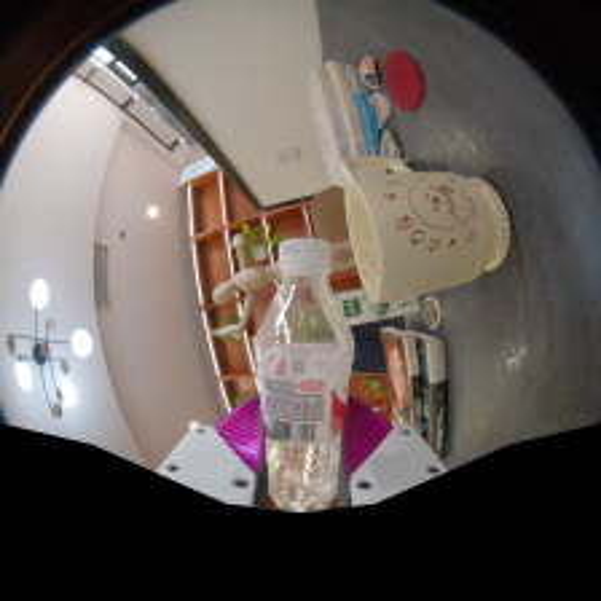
Input: What is the Euclidean distance between the surface at (143, 280) and the surface at (435, 309)? A rough figure will do.
Output: ~86 inches.
Input: please estimate depth for the surface at (143, 280)
A rough figure will do.
Output: ~69 inches.
Input: How far away does the surface at (435, 309) sit from the point where this was shot? A rough figure will do.
Output: ~11 inches.
Input: The surface at (135, 352) — depth? A rough figure will do.
Output: ~59 inches.
